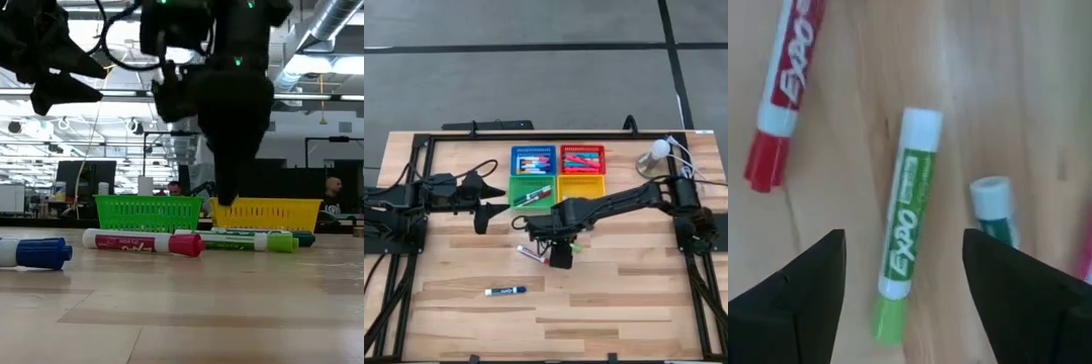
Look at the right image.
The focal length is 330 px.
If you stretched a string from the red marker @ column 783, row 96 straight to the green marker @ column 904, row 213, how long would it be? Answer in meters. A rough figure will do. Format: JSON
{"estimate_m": 0.07}

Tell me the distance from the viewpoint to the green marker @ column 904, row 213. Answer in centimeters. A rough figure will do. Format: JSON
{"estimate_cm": 15}

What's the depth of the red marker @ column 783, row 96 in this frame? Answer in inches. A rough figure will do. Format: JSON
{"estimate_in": 5}

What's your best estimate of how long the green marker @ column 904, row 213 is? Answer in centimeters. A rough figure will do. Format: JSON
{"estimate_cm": 11}

